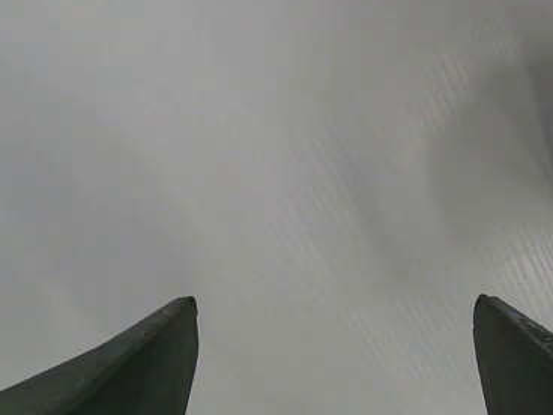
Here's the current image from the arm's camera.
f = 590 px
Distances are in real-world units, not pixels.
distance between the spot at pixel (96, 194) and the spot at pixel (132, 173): 21 millimetres
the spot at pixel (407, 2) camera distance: 299 millimetres
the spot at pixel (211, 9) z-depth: 296 millimetres
